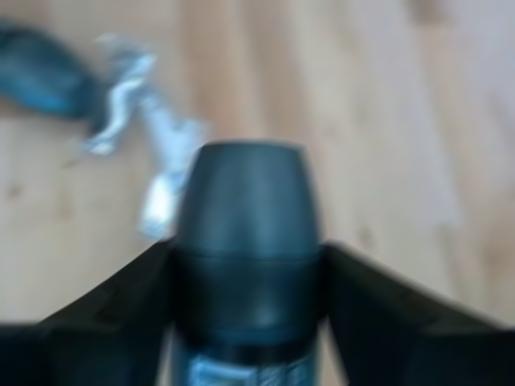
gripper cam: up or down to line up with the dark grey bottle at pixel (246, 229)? up
